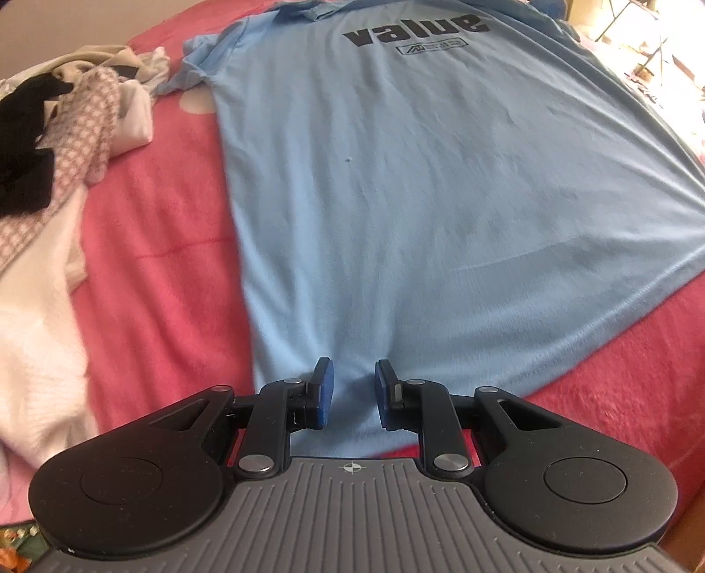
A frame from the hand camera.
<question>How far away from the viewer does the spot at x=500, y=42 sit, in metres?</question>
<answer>0.265 metres</answer>
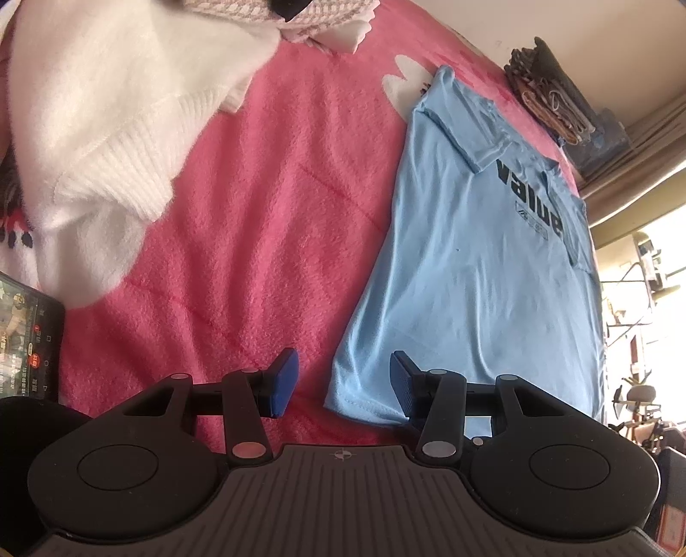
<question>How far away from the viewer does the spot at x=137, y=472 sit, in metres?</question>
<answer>0.048 metres</answer>
